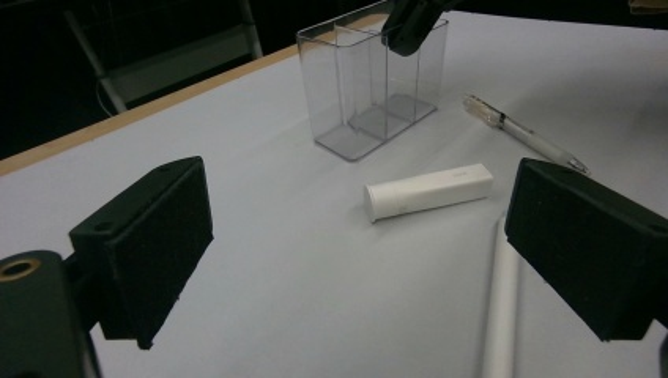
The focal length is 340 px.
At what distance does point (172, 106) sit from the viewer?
1.473 ft

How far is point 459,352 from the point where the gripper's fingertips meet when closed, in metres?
0.113

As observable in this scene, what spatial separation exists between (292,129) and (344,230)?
0.524ft

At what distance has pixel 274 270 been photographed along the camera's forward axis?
226 millimetres

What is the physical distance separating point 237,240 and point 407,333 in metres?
0.136

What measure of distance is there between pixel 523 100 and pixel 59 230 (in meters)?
0.452

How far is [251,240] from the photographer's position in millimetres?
249

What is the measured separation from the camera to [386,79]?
28.3cm

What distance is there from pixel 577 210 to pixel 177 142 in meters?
0.380

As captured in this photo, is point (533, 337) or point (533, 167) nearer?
point (533, 167)

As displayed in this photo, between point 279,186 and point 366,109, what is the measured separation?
0.098m

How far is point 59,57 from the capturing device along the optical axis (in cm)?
133.8

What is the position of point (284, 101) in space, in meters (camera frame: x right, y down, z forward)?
(-0.061, -0.108, 0.420)

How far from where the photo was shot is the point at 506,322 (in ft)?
0.560

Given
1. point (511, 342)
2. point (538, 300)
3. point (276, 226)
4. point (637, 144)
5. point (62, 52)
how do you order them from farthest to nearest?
1. point (62, 52)
2. point (637, 144)
3. point (276, 226)
4. point (538, 300)
5. point (511, 342)

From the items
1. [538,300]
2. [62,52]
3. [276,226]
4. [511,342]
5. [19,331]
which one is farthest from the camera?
[62,52]

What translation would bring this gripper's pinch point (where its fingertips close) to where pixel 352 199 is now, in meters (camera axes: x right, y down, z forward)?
(0.004, 0.006, 0.158)

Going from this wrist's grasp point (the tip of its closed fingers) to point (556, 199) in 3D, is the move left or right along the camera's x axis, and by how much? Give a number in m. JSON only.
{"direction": "right", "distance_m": 0.041}

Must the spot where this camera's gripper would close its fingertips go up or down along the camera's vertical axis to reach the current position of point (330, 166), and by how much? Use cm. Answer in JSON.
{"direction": "up", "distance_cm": 2.3}

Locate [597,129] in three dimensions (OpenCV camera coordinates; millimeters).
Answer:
(232, -52, 299)

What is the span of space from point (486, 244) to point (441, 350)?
79mm

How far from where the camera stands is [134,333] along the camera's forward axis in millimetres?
65

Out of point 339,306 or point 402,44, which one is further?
point 402,44

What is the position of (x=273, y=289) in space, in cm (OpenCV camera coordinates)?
(-3.8, 6.2, 21.4)

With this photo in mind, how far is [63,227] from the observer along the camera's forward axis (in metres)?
0.287

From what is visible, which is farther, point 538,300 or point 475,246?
point 475,246

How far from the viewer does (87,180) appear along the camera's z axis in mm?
339
